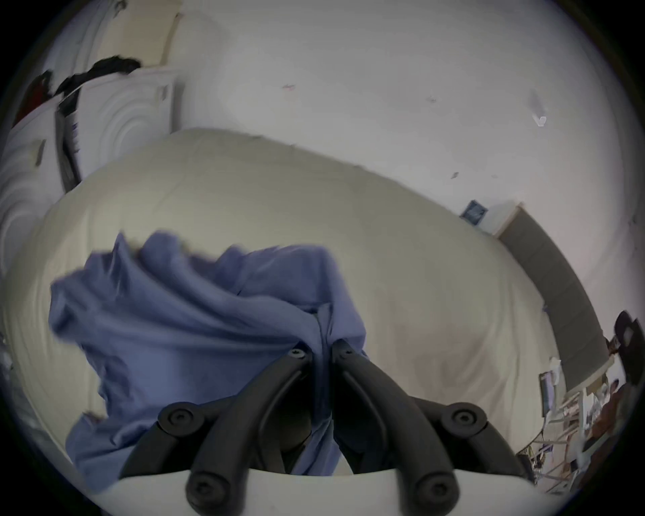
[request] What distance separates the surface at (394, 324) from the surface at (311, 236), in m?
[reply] about 0.22 metres
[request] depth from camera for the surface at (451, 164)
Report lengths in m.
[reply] about 0.83 metres
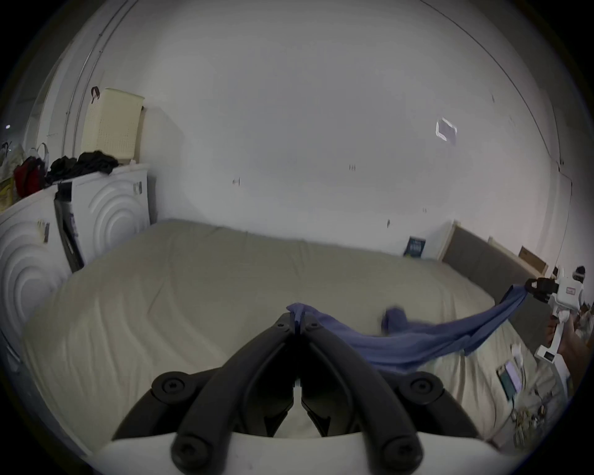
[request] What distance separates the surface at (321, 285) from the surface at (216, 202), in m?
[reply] about 0.83 metres
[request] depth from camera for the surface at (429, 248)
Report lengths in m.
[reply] about 1.16 metres
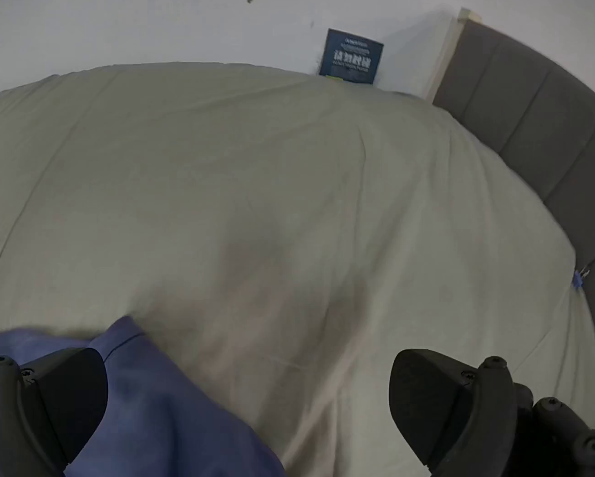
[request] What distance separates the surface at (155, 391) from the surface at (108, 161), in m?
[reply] about 0.24 metres
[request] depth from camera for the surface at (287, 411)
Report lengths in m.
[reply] about 0.13 metres
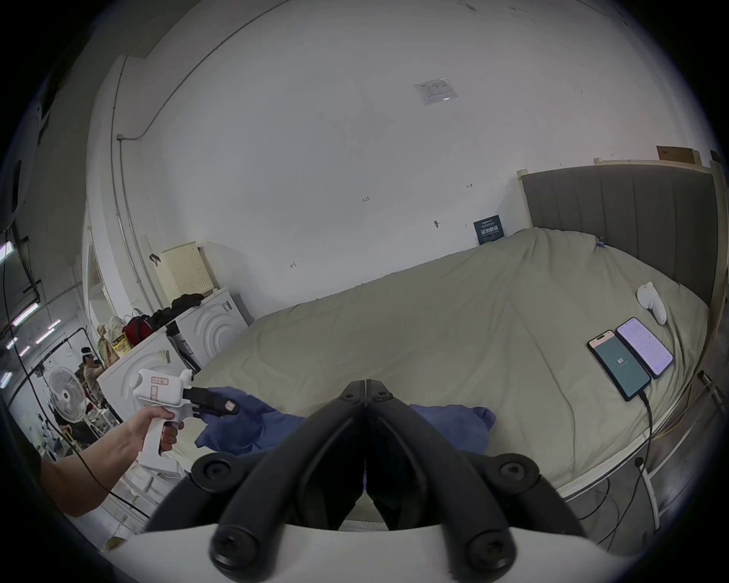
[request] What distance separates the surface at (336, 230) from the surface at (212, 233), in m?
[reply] about 1.11 metres
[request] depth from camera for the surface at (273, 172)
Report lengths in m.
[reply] about 1.23 metres
